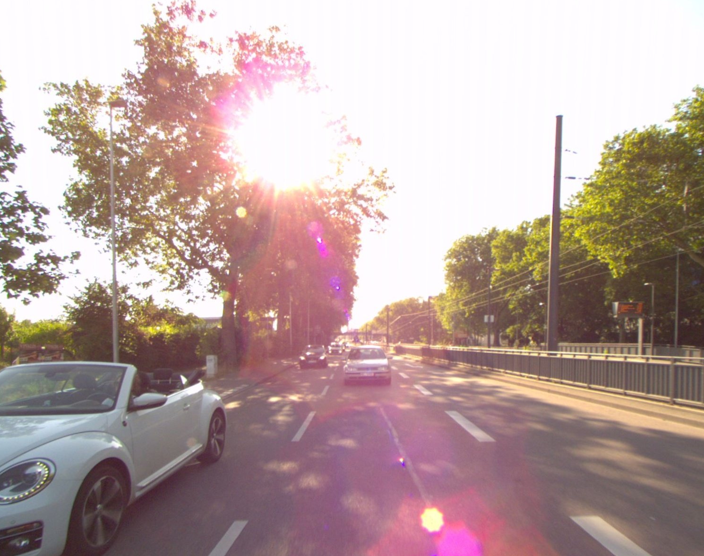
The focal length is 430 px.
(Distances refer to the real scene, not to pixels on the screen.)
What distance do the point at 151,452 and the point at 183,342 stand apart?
87.1 feet

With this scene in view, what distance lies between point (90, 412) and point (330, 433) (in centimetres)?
419

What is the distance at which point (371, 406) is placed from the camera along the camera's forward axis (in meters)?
10.7

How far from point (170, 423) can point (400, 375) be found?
16.6 meters

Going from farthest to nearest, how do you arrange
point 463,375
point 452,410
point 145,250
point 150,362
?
point 150,362, point 145,250, point 463,375, point 452,410

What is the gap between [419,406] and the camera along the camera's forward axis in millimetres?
10441

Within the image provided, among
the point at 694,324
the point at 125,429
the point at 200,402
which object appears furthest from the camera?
the point at 694,324

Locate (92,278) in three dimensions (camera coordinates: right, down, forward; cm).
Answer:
(-1191, 9, 2031)

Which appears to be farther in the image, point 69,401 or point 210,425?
point 210,425

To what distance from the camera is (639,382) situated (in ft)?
29.7

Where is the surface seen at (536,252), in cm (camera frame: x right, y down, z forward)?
(1921, -250, 4521)

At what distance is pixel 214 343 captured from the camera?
24081 mm

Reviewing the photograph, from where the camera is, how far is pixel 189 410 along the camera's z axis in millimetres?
4913

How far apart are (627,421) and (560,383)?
4269 mm

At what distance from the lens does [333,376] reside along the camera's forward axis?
2058 cm

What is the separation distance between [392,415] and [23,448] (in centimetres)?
734

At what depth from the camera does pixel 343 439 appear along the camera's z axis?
7.02m

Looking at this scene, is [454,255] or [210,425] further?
[454,255]

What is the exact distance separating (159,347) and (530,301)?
59.2m

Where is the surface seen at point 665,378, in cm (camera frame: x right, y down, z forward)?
(630, 201, 826)

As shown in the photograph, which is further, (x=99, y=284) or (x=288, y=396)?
(x=99, y=284)

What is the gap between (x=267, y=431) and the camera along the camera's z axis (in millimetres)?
7987

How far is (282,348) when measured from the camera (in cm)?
3917
